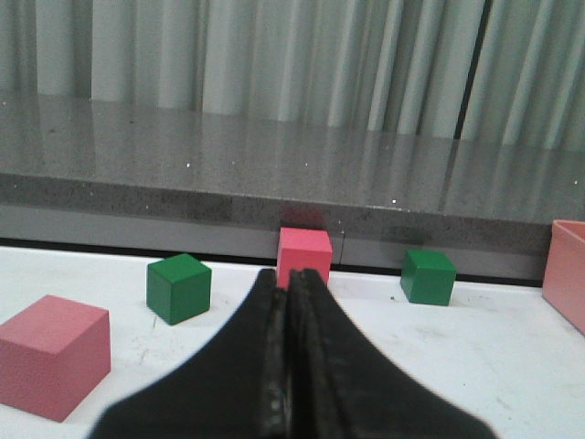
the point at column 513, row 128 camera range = 46.7in.
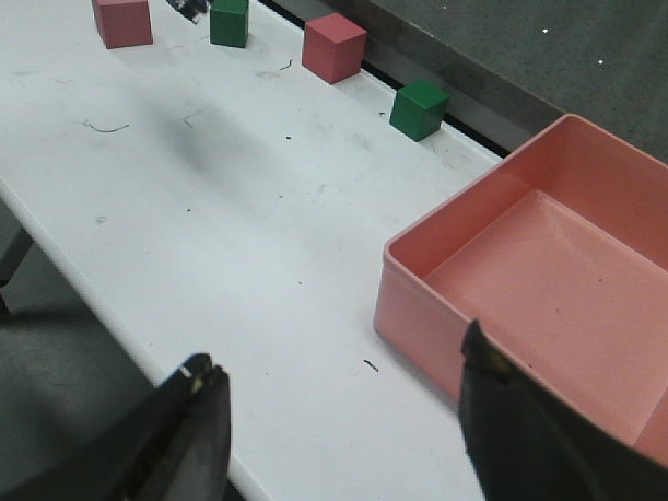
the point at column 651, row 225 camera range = 22.1in.
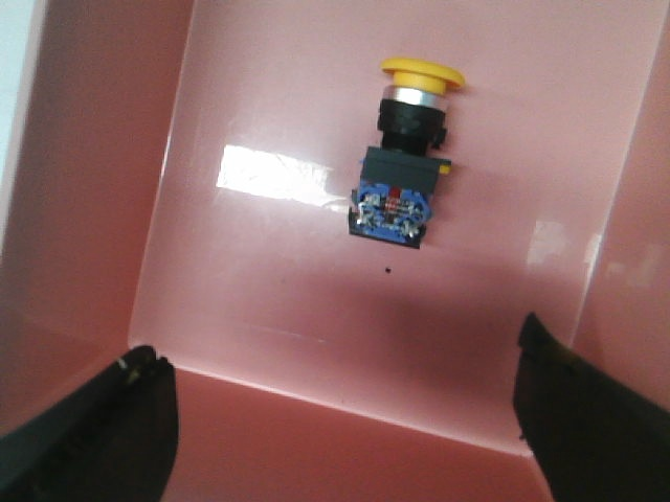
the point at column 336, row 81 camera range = 9.8in.
